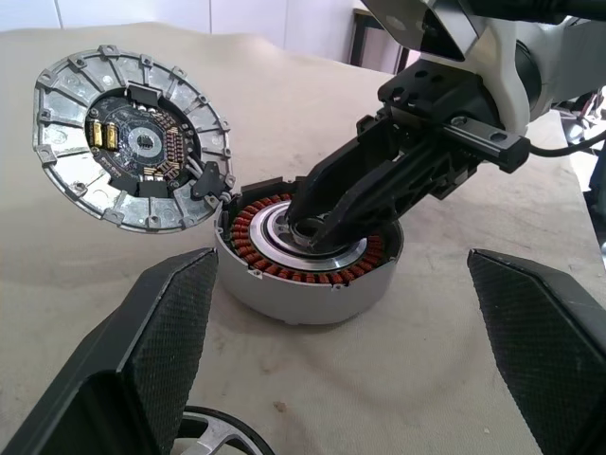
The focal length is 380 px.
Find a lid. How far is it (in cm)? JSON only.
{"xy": [131, 141], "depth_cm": 15.9}
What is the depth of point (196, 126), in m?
0.179
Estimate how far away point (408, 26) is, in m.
0.141
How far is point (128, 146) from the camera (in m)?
0.159
